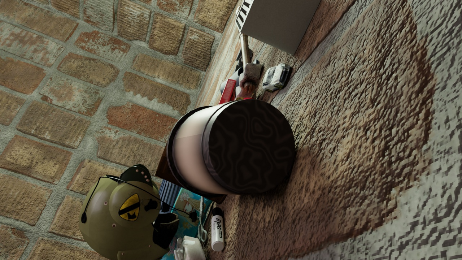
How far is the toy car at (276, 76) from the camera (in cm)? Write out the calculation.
Endpoints: (264, 76), (289, 76)
Actual size ≈ 5.2 cm
Size in pixels = 289 - 264 = 25 px
Focal length ≈ 330 px
Distance = focal length × actual size / size in pixels = 330 × 5.2 / 25 = 68.6 cm
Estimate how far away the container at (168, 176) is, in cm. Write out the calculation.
Endpoints: (161, 154), (222, 202)
Actual size ≈ 18.7 cm
Size in pixels = √((222 - 161)² + (202 - 154)²) = 78 px
Distance = focal length × actual size / size in pixels = 330 × 18.7 / 78 = 79.1 cm
